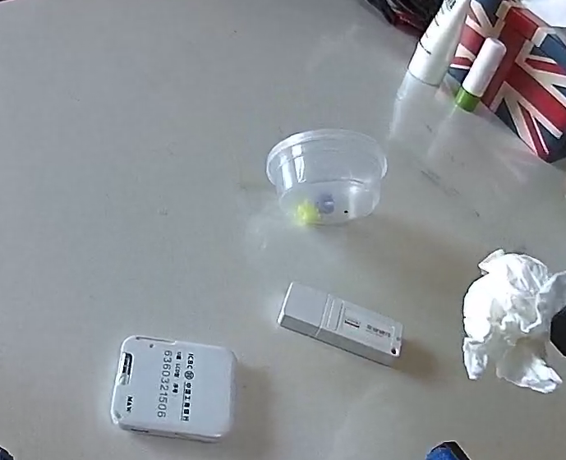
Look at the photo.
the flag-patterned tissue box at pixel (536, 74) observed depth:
37.9 cm
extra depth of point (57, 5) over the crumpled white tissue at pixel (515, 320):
23.3 cm
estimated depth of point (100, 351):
19.7 cm
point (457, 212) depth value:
31.8 cm
